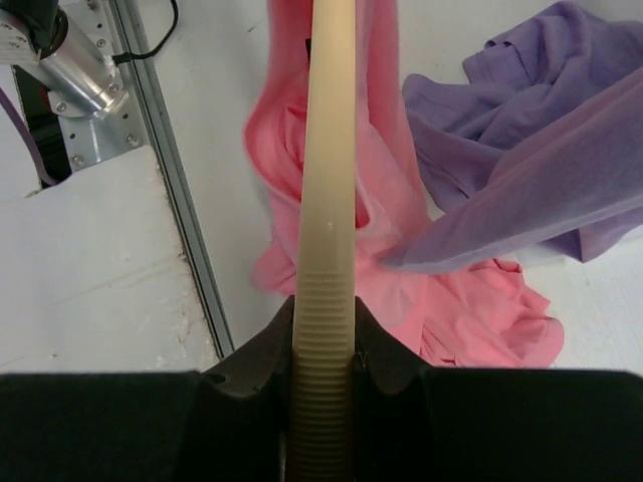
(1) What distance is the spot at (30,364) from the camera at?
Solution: Around 0.378 m.
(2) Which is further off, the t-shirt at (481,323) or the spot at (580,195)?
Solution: It's the t-shirt at (481,323).
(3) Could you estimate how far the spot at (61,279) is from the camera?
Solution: Estimated at 0.391 m.
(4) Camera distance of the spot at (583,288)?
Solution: 0.362 m, roughly.
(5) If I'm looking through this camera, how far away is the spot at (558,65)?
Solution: Its depth is about 0.369 m.
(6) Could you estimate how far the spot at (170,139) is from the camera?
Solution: Roughly 0.419 m.
